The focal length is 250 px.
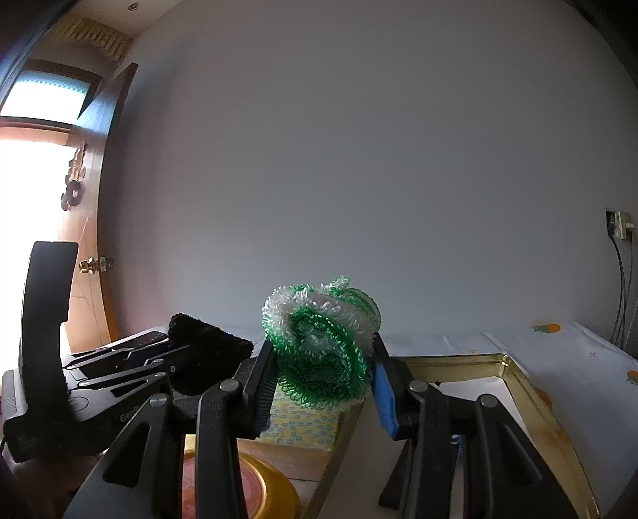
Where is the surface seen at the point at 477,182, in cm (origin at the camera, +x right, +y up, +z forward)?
(33.5, 19.7, 42.1)

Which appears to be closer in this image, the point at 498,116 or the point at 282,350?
the point at 282,350

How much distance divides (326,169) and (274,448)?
51.1 cm

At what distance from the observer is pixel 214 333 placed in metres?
0.201

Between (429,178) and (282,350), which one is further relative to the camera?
(429,178)

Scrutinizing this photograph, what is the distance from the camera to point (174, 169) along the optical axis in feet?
2.055

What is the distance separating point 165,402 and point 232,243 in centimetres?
57.3

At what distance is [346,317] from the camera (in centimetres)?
10.0

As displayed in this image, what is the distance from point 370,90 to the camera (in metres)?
0.449

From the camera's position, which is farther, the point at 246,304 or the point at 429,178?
the point at 246,304

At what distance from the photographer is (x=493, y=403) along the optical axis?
58mm

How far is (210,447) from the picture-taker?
0.152 ft

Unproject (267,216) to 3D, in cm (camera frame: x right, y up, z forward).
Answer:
(-12.9, 13.6, 55.7)

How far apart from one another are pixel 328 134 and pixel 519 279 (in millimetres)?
548

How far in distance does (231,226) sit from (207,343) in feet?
1.498

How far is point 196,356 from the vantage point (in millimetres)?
171

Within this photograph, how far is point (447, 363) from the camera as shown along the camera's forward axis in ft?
0.918
